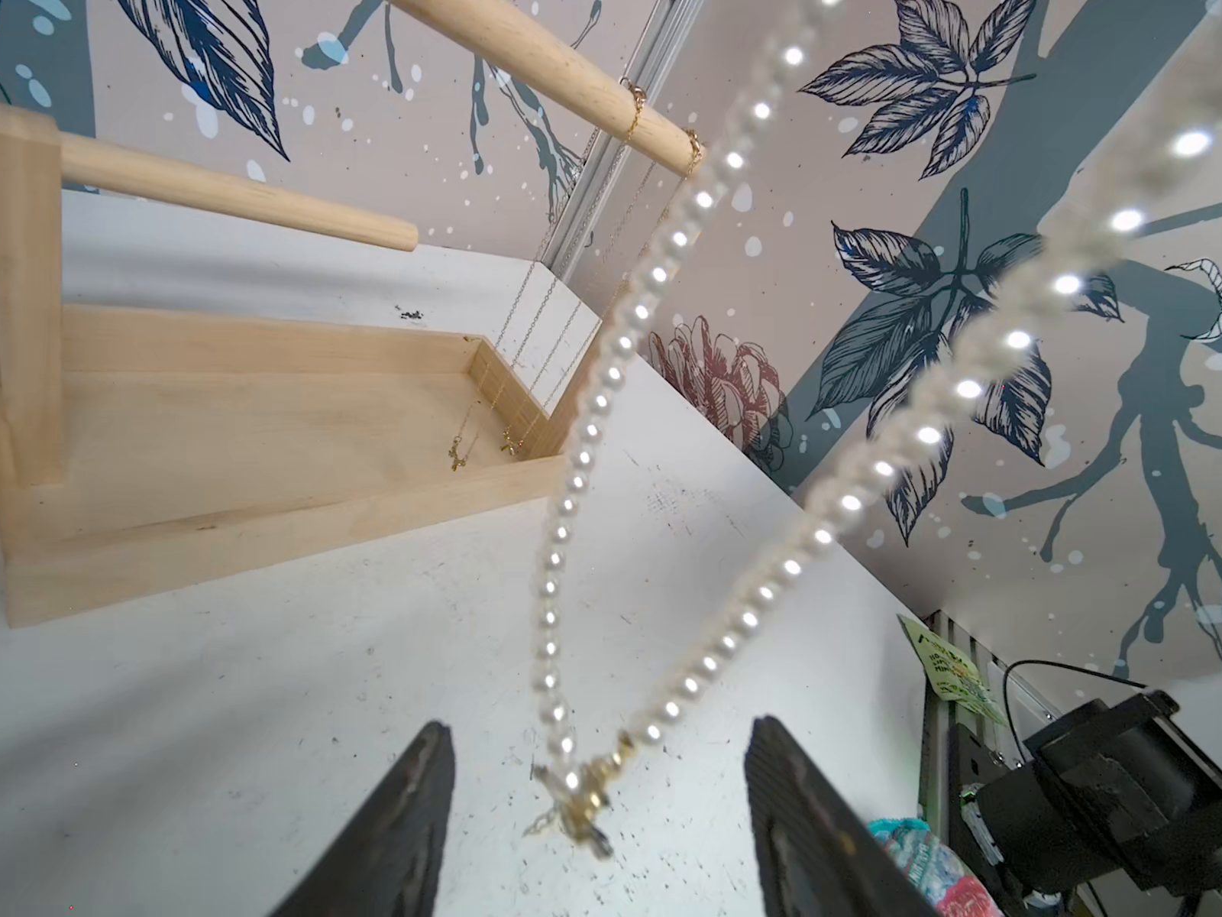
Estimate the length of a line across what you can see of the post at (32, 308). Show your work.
True size ~ 14.8 cm
Opposite edges: (18, 109), (45, 483)
Size in the image = sqrt((45 - 18)**2 + (483 - 109)**2) = 375 px
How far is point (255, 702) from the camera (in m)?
0.21
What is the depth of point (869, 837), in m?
0.07
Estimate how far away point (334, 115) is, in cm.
50.9
